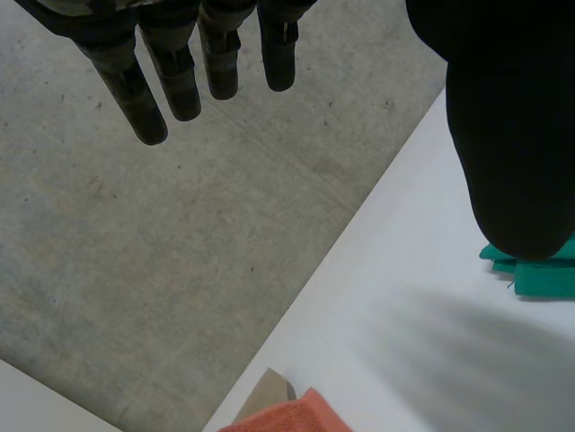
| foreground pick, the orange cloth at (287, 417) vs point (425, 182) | orange cloth at (287, 417) |
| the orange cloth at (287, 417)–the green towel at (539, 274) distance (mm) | 250 |
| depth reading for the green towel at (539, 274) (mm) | 221 |
